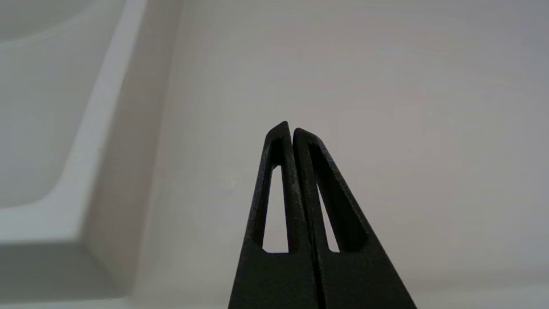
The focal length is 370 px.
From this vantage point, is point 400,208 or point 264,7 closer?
point 400,208

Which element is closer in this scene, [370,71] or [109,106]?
[109,106]

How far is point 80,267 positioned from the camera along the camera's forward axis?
0.155 m

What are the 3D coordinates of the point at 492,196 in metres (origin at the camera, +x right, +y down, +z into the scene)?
(0.134, 0.026, 0.226)

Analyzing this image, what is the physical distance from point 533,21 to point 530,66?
0.232ft

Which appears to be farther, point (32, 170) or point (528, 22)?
point (528, 22)

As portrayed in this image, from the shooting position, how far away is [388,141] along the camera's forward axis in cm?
25.7

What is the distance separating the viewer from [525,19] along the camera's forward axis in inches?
13.47

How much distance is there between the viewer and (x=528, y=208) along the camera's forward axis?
221 mm

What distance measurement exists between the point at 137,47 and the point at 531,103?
0.913ft

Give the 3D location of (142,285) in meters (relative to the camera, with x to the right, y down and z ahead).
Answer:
(-0.072, 0.071, 0.198)

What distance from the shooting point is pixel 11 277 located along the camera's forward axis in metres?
0.159

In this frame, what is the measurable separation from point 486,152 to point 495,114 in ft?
0.131

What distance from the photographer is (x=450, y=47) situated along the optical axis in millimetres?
320

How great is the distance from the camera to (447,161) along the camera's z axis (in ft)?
0.802

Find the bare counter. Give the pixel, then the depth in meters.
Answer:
[415,118], 0.269 meters

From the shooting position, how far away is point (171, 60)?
31.7 cm

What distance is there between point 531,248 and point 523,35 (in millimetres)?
215
